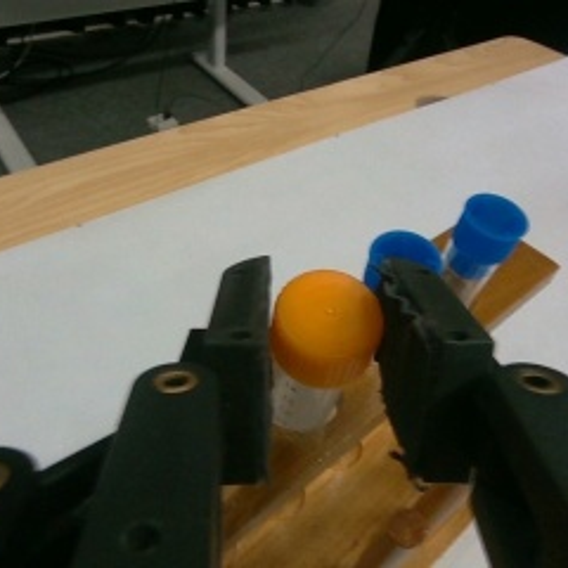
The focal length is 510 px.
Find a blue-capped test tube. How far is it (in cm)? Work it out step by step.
Location: (491, 228)
Edges: (458, 228), (500, 262)
Size in the image = √((500 - 458)² + (262 - 228)²) = 54 px
True size ≈ 1.4 cm
Depth = focal length × true size / size in the image = 510 × 1.4 / 54 = 13.2 cm
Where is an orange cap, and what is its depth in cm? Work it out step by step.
Location: (327, 311)
Edges: (307, 381), (342, 276)
Size in the image = √((342 - 307)² + (381 - 276)²) = 111 px
True size ≈ 2.0 cm
Depth = focal length × true size / size in the image = 510 × 2.0 / 111 = 9.2 cm
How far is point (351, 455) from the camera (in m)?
0.189
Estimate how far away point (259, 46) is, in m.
1.968
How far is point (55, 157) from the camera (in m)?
1.361
